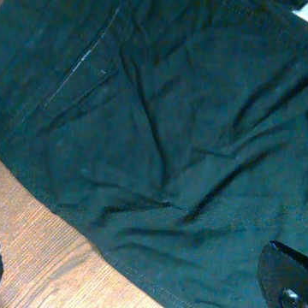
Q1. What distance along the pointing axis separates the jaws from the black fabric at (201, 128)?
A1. I'd say 20.8 centimetres.

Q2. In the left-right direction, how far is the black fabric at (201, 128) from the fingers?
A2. From here, 7.5 centimetres to the right.

